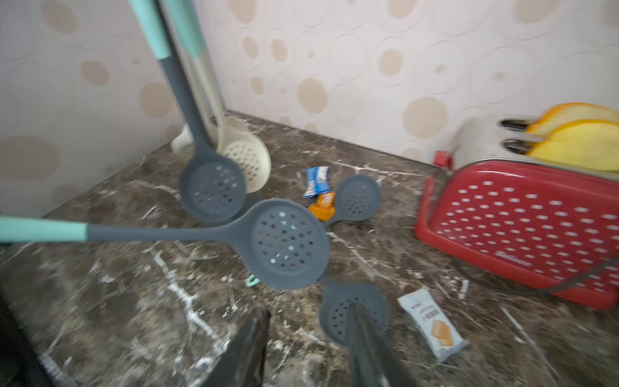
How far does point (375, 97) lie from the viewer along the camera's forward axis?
59.9 centimetres

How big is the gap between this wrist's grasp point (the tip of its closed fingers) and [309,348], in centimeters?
26.6

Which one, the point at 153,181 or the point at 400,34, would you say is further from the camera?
the point at 153,181

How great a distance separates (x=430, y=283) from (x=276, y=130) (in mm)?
581

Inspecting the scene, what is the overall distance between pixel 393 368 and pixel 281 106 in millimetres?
801

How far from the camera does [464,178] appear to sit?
0.314m

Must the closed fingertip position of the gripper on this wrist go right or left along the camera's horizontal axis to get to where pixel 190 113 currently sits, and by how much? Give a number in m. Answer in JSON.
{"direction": "left", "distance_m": 0.162}

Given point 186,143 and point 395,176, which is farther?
point 395,176

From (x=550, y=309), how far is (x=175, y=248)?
2.130 ft

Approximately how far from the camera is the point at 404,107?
57.5 cm

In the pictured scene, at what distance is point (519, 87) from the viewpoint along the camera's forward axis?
438 millimetres

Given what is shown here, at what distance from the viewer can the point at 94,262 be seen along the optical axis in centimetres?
40.4

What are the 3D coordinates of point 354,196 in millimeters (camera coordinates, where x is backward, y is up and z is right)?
(-482, -9, 103)

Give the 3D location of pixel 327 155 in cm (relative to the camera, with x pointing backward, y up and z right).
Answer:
(-62.5, 9.9, 5.6)

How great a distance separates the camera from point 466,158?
0.330 meters

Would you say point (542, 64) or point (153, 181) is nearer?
point (542, 64)

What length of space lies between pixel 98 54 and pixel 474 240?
942mm

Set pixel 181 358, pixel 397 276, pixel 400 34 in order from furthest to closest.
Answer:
pixel 400 34, pixel 397 276, pixel 181 358

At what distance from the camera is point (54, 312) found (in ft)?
1.136

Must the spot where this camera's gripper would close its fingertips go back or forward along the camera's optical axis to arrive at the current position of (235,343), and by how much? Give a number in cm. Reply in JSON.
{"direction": "back", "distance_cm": 2.5}

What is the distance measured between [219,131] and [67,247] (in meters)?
0.390

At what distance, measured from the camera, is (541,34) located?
1.259 feet

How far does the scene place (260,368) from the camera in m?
0.091

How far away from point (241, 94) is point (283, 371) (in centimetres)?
83.4

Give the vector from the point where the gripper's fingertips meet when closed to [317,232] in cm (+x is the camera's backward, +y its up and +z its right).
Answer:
(-12.4, 1.3, 0.9)

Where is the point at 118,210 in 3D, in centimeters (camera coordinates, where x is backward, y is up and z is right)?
(-49.1, -3.9, -43.2)

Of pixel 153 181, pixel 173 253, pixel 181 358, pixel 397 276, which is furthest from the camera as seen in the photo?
pixel 153 181
